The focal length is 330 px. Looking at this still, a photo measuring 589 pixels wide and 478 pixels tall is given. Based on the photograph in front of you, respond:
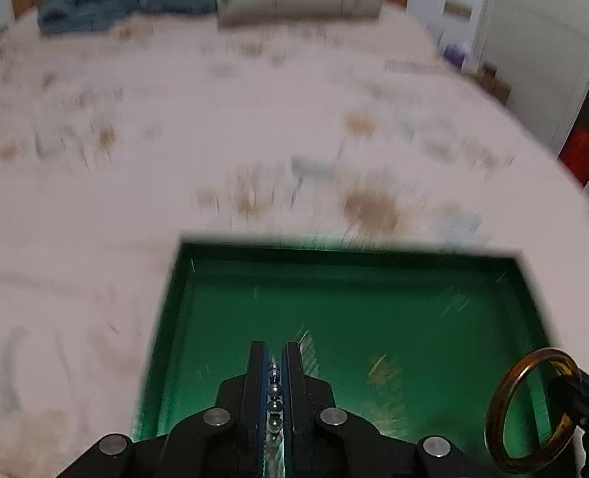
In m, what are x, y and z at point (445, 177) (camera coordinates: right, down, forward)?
(0.190, -0.079, 0.387)

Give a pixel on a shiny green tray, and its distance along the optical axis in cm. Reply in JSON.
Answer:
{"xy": [521, 296], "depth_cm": 24.4}

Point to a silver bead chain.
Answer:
(275, 404)

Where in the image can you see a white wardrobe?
(537, 14)

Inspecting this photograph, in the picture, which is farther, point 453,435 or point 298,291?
point 298,291

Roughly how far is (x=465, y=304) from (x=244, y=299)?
185 mm

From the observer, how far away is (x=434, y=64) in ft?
2.65

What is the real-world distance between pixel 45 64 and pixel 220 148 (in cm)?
92.2

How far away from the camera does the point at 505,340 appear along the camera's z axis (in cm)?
23.2

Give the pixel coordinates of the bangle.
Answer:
[502, 404]

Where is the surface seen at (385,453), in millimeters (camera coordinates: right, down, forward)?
(21, 46, 59)

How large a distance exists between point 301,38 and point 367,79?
32.7 centimetres

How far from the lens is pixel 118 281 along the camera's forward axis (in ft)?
0.79

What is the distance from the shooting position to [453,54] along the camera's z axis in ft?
3.94

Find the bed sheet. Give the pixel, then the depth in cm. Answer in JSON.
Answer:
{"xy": [104, 198], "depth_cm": 30.8}

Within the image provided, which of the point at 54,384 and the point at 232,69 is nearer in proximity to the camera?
the point at 54,384

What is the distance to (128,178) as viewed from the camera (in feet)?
1.10

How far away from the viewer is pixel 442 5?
1222mm

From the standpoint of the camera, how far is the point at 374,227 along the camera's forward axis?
302mm

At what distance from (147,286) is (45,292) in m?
0.10

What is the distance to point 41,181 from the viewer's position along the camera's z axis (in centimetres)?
32.7

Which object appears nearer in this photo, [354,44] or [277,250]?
[277,250]
